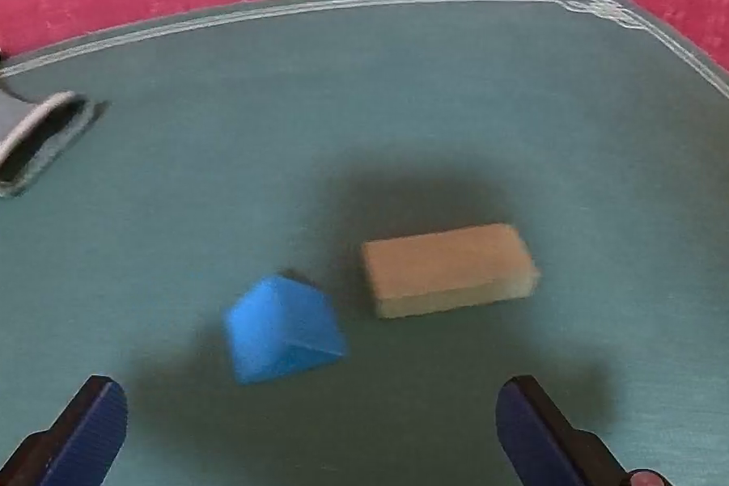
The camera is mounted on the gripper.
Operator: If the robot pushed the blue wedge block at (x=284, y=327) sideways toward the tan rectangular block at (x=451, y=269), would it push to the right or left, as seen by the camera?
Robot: right
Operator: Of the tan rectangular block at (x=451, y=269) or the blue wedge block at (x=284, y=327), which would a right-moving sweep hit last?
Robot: the tan rectangular block
